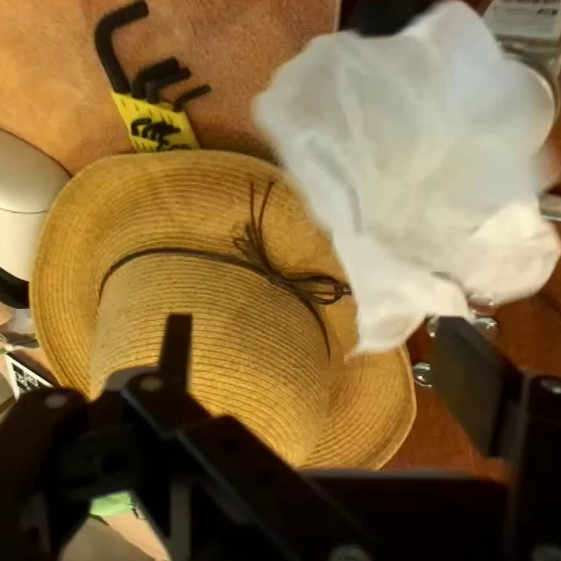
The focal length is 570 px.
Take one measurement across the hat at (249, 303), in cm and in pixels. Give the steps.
True span ≈ 28.3 cm
Edge pixels: (41, 234), (408, 356)
Span in the image = √((408 - 41)² + (356 - 234)²) = 387 px
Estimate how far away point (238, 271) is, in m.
0.379
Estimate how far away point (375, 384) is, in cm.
41.4
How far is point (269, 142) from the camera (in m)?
0.373
